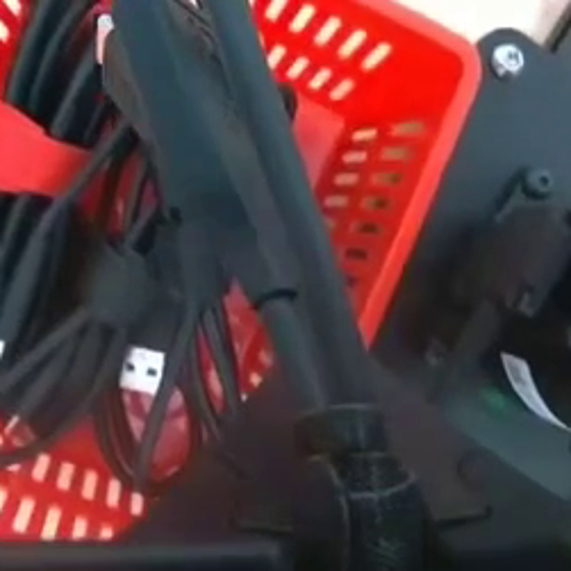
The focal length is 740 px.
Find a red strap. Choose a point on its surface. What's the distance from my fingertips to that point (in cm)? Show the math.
Where the fingertips would meet: pixel (323, 386), depth ≈ 10.9 cm
Red strap: pixel (26, 162), depth ≈ 16.6 cm
Forward = object depth - fingertip depth = 16.6 - 10.9 = 5.7 cm
Right of the fingertips ≈ -6.1 cm
Down from the fingertips ≈ -4.1 cm
Distance = √(forward² + right² + down²) = √(5.7² + (-6.1)² + (-4.1)²) = 9.3 cm
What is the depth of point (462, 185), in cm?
20.8
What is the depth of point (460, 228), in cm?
20.7
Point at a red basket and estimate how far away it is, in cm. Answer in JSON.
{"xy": [381, 69], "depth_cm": 18.9}
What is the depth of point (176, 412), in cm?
19.6
